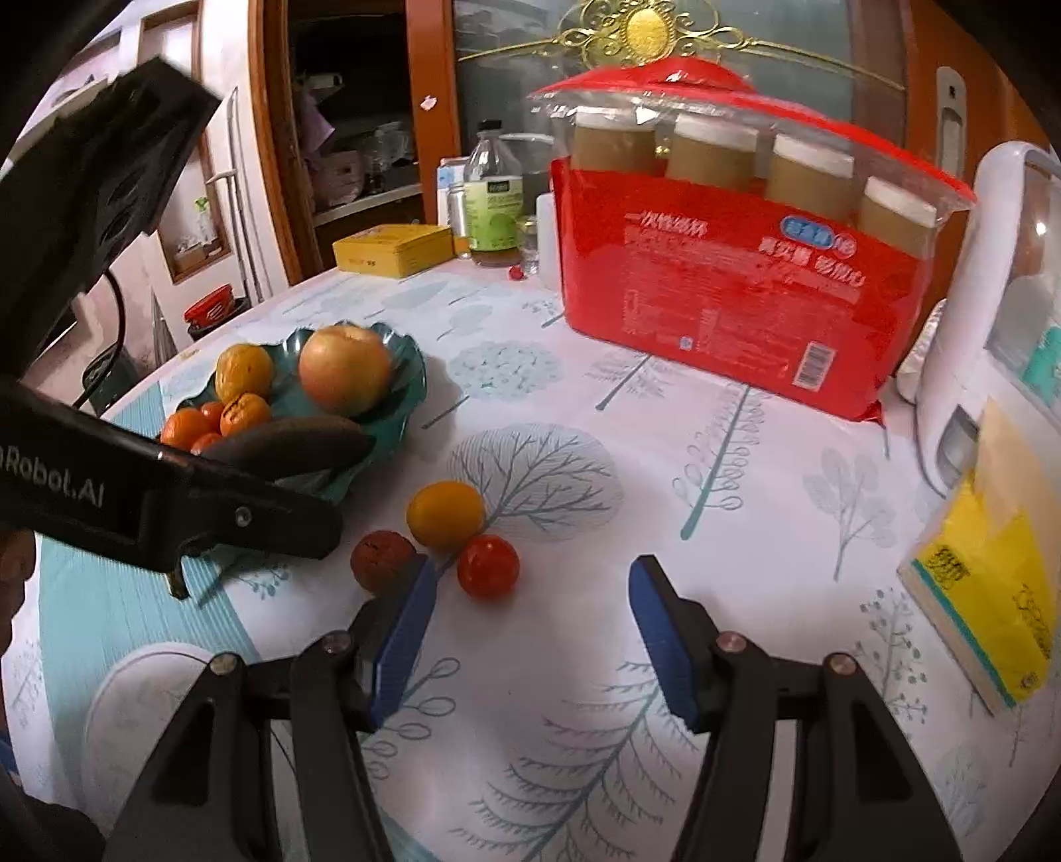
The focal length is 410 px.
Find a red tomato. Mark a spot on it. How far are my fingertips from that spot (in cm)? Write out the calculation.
Where the fingertips would meet: at (535, 568), depth ≈ 12.9 cm
Red tomato: at (488, 567), depth ≈ 16.2 cm
Forward = object depth − fingertip depth = 16.2 − 12.9 = 3.3 cm
Right of the fingertips ≈ -1.9 cm
Down from the fingertips ≈ 0.9 cm
Total distance = √(forward² + right² + down²) = √(3.3² + (-1.9)² + 0.9²) = 3.9 cm
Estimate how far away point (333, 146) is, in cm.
102.8
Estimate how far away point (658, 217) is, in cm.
22.2
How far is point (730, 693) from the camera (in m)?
0.06
